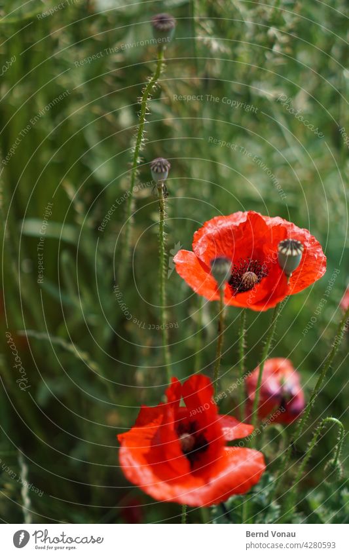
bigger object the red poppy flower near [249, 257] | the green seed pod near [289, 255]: The red poppy flower.
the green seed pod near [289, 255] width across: 10 mm.
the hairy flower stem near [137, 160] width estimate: 3 mm.
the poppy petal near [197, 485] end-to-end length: 57 mm.
